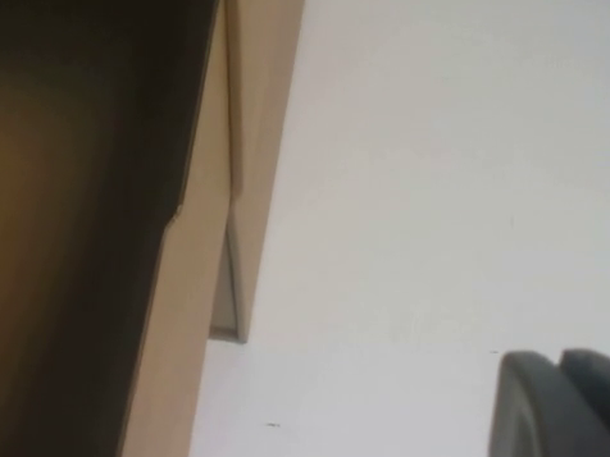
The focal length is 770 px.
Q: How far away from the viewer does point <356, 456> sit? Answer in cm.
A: Around 43.9 cm
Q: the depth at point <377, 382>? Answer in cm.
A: Around 46.7 cm
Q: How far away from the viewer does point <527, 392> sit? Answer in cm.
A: Around 10.2 cm
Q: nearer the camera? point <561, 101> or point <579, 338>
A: Point <579, 338>
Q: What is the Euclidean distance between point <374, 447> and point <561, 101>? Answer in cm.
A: Around 32.0 cm
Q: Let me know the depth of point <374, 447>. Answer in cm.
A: Around 44.2 cm
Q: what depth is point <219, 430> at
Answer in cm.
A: Around 44.7 cm
